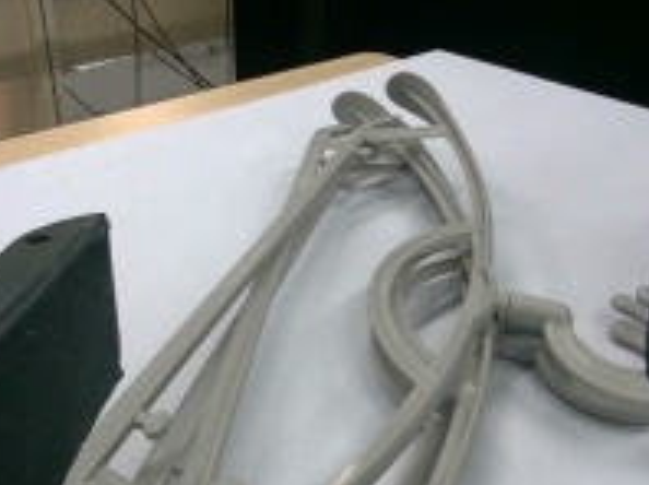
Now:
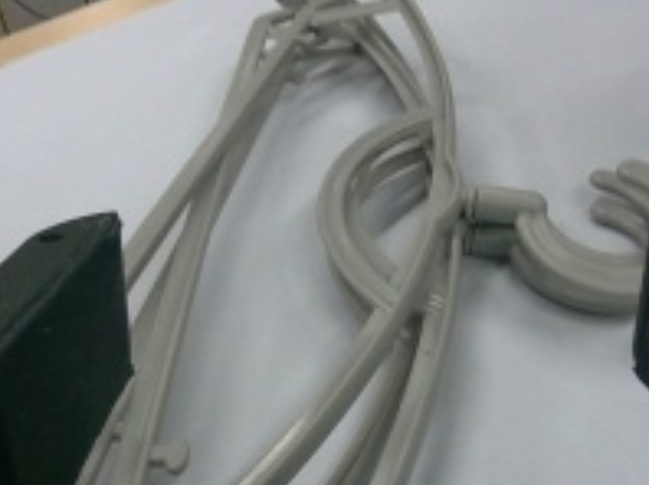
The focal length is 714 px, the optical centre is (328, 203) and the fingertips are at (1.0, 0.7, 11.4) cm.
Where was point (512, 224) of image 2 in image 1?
[540, 330]
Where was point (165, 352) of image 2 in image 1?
[225, 405]
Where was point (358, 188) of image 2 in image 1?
[402, 285]
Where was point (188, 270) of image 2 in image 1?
[248, 338]
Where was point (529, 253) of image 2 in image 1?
[554, 358]
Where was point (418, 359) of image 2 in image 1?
[450, 436]
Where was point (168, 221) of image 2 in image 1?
[231, 297]
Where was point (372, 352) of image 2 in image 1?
[411, 421]
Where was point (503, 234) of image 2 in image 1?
[530, 340]
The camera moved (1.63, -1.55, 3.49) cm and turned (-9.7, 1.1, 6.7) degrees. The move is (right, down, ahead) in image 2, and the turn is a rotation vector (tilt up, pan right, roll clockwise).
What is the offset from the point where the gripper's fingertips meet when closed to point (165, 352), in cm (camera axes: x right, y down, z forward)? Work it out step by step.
In image 1: (225, 405)
Lens distortion: small
Without the rotation = (225, 405) rotated by (9.7, -1.1, -6.7) degrees = (231, 291)
Parallax in x = 231 − 165 = 66 px
Pixels from centre = 231 − 328 = -97 px
Depth = (focal length × move right − pixels from centre × move ahead) ÷ parallax = (714 × 1.63 − (-97) × 3.49) ÷ 66 = (1163.82 − (-338.53)) ÷ 66 = 1502.35 ÷ 66 = 22.8 cm
Right of the camera = (x − centre x) × depth ÷ focal length = (165 − 328) × 22.8 ÷ 714 = -5.2 cm
Down from the camera = (y − centre y) × depth ÷ focal length = (352 − 203) × 22.8 ÷ 714 = 4.8 cm
Offset = (right, down, depth) − fingertips = (-5.2, 4.8, 22.8) − (1.0, 0.7, 11.4) = (-6.2, 4.1, 11.4) cm
If I closed now, would that point be between the fingertips? no
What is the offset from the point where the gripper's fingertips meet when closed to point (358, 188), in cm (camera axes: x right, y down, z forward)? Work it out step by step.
In image 1: (402, 285)
Lens distortion: small
Without the rotation = (402, 285) rotated by (9.7, -1.1, -6.7) degrees = (390, 156)
Parallax in x = 390 − 358 = 32 px
Pixels from centre = 390 − 328 = 62 px
Depth = (focal length × move right − pixels from centre × move ahead) ÷ parallax = (714 × 1.63 − 62 × 3.49) ÷ 32 = (1163.82 − 216.38) ÷ 32 = 947.44 ÷ 32 = 29.6 cm
Right of the camera = (x − centre x) × depth ÷ focal length = (358 − 328) × 29.6 ÷ 714 = 1.2 cm
Down from the camera = (y − centre y) × depth ÷ focal length = (188 − 203) × 29.6 ÷ 714 = -0.6 cm
Offset = (right, down, depth) − fingertips = (1.2, -0.6, 29.6) − (1.0, 0.7, 11.4) = (0.2, -1.3, 18.2) cm
If I closed now, would that point be between the fingertips? no
